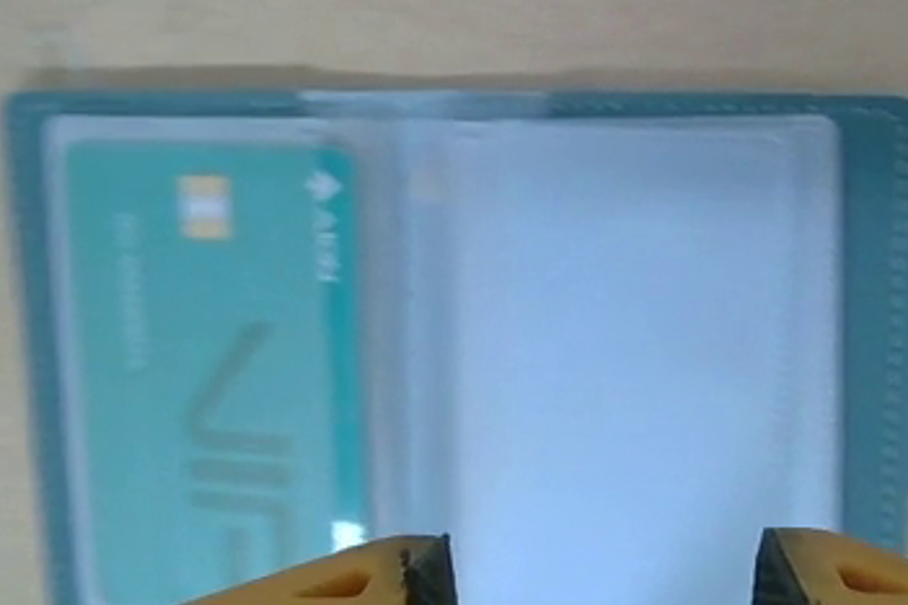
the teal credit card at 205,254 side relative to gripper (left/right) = left
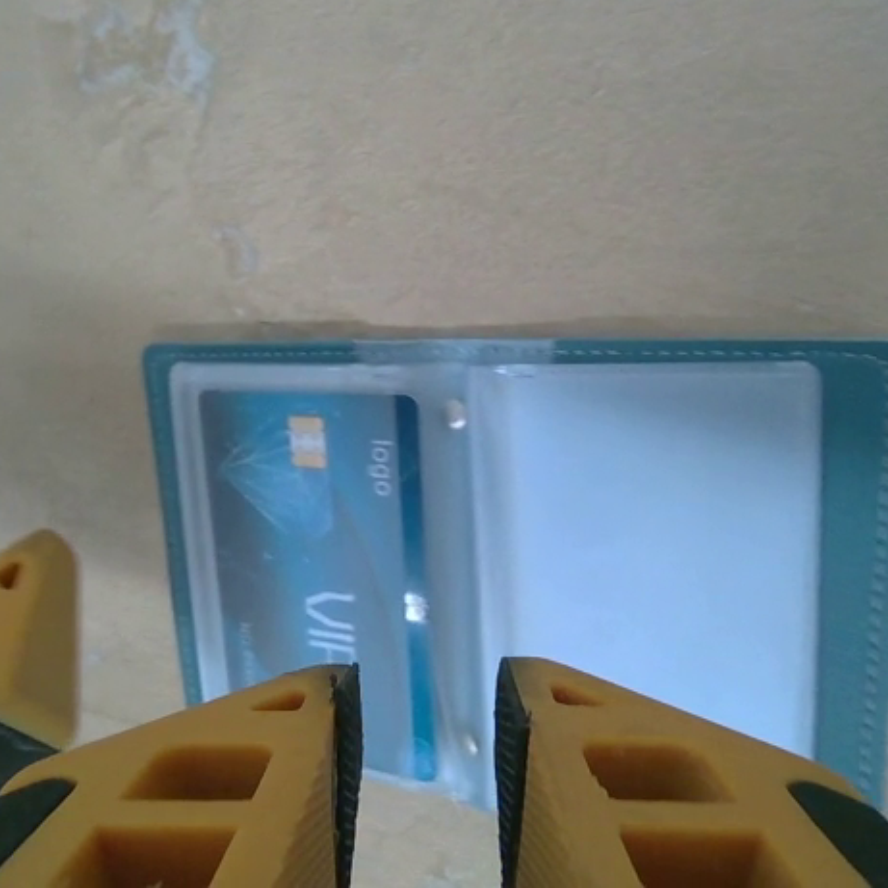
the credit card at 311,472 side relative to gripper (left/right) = left
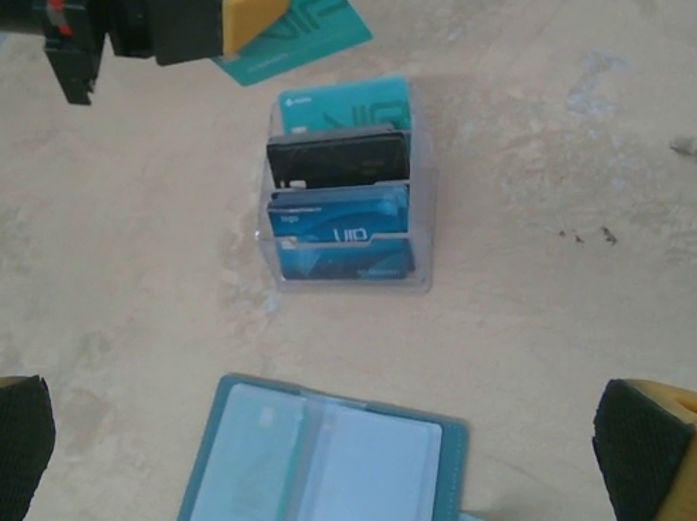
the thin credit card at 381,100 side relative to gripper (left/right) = right
